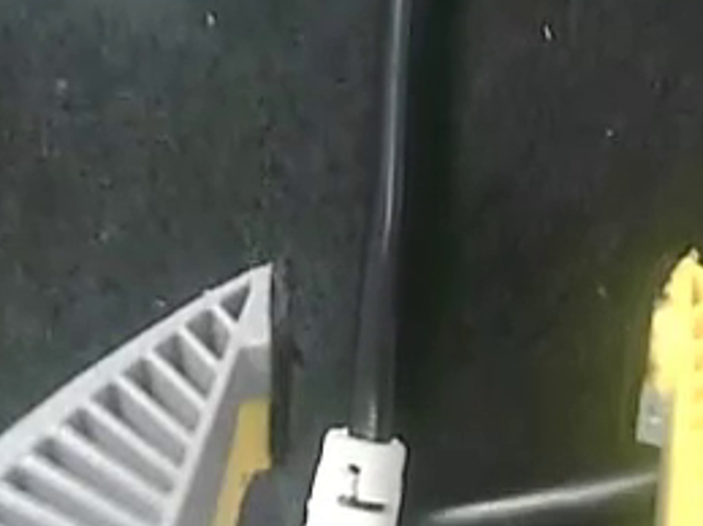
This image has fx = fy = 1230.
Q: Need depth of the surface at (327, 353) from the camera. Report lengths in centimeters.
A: roughly 14.8 cm
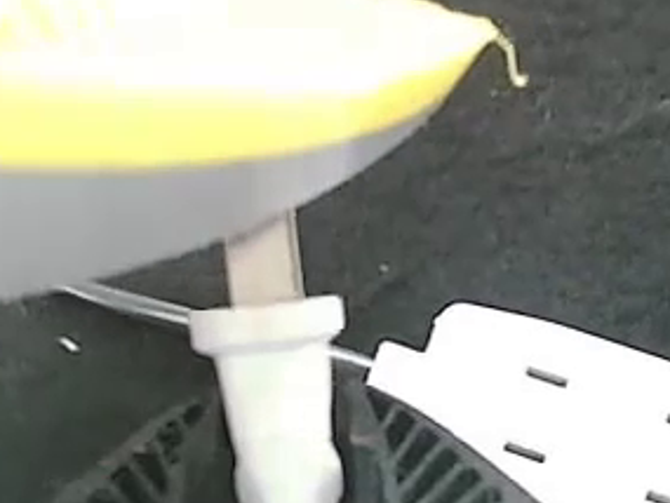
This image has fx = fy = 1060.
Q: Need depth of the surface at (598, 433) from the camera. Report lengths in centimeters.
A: roughly 15.5 cm
